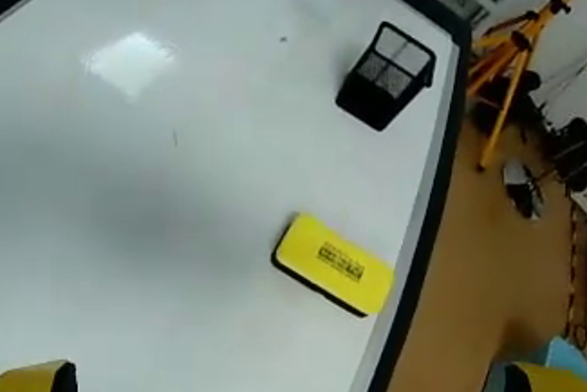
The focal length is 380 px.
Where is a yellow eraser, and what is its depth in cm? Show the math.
Pixel: (311, 252)
Edges: (283, 235), (386, 299)
Size in the image = sqrt((386 - 283)^2 + (299 - 235)^2) = 121 px
Physical size: about 11.1 cm
Depth = focal length * physical size / size in the image = 380 * 11.1 / 121 = 34.9 cm
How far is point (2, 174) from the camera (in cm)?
27.8
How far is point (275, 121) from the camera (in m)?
0.409
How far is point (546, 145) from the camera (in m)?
2.194
